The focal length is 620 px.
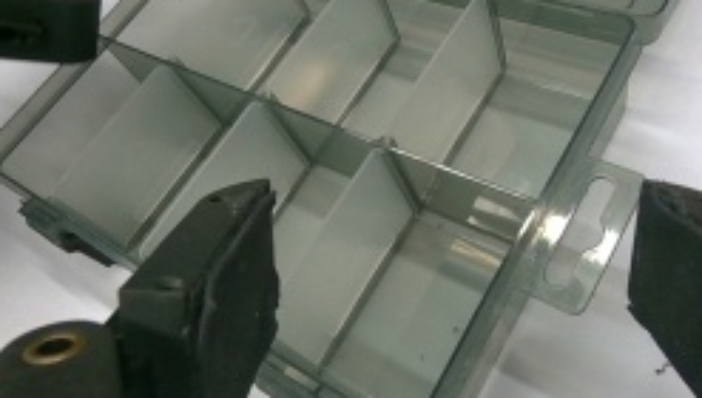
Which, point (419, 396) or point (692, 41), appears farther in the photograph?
point (692, 41)

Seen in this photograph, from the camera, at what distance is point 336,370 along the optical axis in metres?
0.19

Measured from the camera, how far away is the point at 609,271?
0.18 m

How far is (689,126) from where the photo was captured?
19.1 cm

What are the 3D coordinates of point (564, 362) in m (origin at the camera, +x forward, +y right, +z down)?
(0.171, 0.060, 0.046)

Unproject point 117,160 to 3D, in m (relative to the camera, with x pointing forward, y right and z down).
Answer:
(0.226, -0.082, -0.014)

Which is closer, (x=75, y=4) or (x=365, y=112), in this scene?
(x=75, y=4)

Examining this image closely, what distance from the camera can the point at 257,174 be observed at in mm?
211

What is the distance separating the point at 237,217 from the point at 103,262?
16.9 centimetres

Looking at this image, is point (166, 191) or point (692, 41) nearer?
point (692, 41)

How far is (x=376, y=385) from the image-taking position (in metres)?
0.19

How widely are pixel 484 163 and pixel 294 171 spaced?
69 mm

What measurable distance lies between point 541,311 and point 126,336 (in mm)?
137

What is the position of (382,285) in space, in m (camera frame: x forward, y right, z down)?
(0.200, 0.011, 0.028)

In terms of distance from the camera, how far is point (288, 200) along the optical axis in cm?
23.0

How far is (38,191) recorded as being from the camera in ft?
0.80

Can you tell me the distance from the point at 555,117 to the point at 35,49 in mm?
175

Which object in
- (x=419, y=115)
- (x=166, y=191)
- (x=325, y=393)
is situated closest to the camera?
(x=325, y=393)

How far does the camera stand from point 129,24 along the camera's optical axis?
262 mm

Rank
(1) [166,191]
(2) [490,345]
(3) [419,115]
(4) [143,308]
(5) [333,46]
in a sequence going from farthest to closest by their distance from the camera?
(1) [166,191] → (5) [333,46] → (3) [419,115] → (2) [490,345] → (4) [143,308]

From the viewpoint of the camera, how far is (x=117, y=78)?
261mm

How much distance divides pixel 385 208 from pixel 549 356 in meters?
0.07

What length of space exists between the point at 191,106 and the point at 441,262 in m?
0.12
